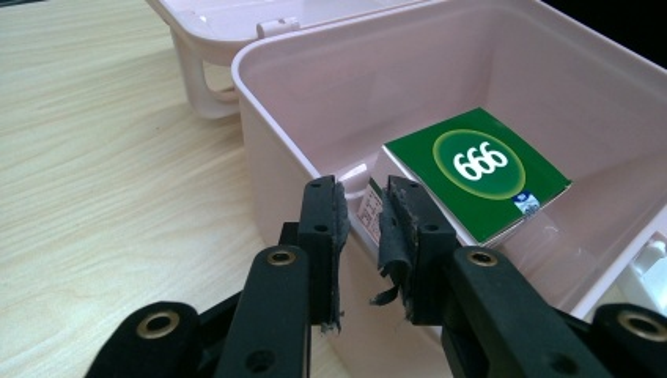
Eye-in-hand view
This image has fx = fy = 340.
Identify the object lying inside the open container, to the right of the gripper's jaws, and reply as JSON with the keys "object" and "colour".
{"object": "small box", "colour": "green and white"}
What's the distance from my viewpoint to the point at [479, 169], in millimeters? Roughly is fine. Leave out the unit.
192
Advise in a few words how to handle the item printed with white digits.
Grip opposite sides gently, avoid crushing
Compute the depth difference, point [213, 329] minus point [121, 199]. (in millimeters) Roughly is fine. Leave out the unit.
-175
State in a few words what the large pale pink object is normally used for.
Storing and carrying things
